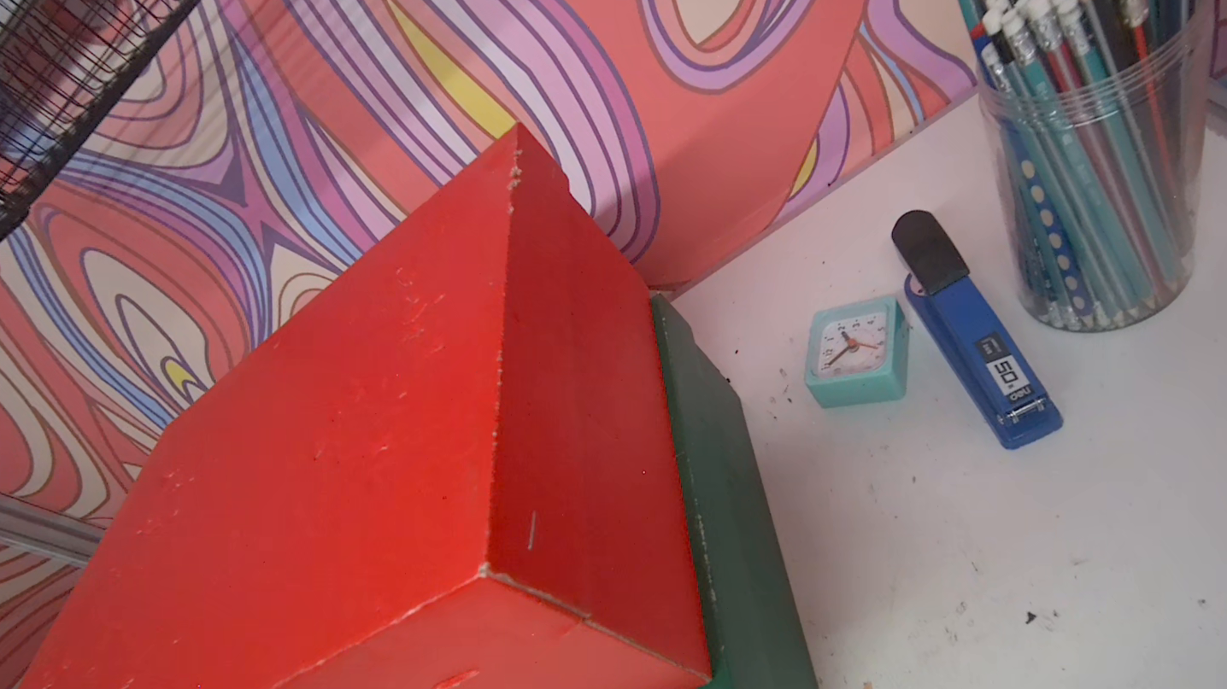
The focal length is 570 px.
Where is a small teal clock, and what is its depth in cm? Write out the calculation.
Position in the image: (857, 337)
Endpoints: (806, 358), (907, 346)
Apparent span = √((907 − 806)² + (358 − 346)²) = 102 px
Actual span ≈ 6.7 cm
Depth = focal length × actual span ÷ apparent span = 570 × 6.7 ÷ 102 = 37.4 cm
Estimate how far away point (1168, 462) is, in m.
0.29
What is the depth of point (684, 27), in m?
0.45
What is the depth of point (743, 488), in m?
0.35
